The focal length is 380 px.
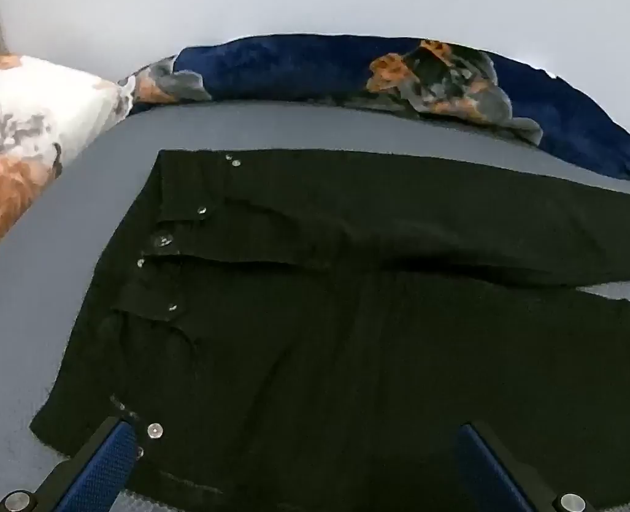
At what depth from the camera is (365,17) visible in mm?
537

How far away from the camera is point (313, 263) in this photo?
12.03 inches

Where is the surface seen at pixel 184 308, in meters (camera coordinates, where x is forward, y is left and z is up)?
(0.268, 0.096, -0.038)

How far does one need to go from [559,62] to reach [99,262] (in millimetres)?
739

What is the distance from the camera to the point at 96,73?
64.4cm

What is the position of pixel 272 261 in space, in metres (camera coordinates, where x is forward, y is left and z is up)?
(0.303, 0.034, -0.004)

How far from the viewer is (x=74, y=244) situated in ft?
1.11

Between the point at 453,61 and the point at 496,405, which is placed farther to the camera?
the point at 453,61

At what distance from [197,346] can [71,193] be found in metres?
0.32

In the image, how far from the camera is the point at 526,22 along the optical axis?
18.68 inches

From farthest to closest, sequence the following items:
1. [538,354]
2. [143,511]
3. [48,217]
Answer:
1. [48,217]
2. [538,354]
3. [143,511]

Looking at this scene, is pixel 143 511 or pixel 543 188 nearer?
pixel 143 511

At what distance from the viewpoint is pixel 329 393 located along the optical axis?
231 mm

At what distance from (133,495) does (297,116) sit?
508 millimetres

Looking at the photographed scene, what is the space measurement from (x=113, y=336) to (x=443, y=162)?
0.41 metres

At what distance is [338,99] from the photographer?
0.56 meters

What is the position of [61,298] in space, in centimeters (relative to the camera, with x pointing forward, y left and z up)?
(28.6, 22.9, -3.2)

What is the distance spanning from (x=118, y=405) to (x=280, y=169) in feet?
0.96

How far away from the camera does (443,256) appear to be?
308 millimetres

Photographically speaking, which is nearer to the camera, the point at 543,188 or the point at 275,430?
the point at 275,430

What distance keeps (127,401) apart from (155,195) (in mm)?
231

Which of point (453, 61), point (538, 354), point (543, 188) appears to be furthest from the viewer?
point (453, 61)

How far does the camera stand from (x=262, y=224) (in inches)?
12.99
